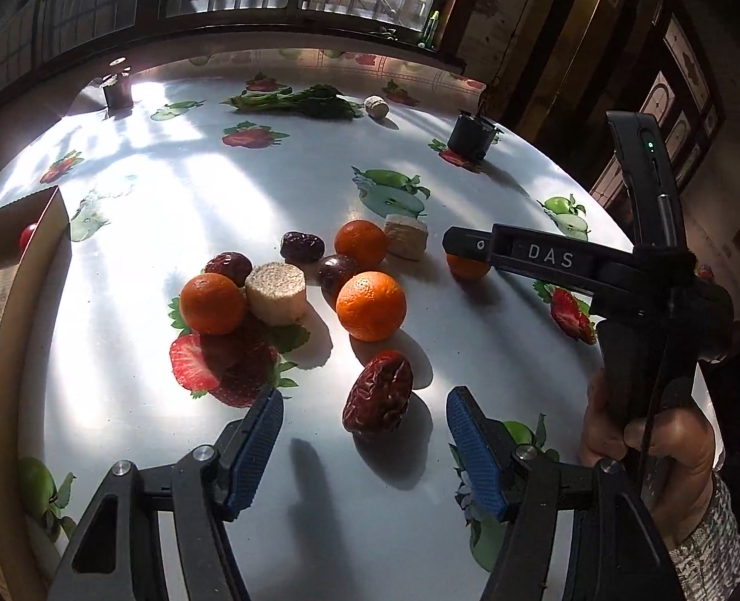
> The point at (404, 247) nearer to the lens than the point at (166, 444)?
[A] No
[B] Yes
[A] No
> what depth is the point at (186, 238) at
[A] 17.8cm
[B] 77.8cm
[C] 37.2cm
[A] 17.8cm
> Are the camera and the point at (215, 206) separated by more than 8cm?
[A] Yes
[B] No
[A] Yes
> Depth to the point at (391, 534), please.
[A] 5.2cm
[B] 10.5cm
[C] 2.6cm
[B] 10.5cm
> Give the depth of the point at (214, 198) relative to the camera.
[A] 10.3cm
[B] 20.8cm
[B] 20.8cm
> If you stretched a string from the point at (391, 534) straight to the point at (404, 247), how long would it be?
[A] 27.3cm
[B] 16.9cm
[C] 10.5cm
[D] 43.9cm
[B] 16.9cm
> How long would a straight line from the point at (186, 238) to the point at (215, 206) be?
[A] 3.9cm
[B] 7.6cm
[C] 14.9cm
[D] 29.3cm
[A] 3.9cm
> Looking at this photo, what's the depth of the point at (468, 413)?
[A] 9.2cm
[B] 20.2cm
[A] 9.2cm
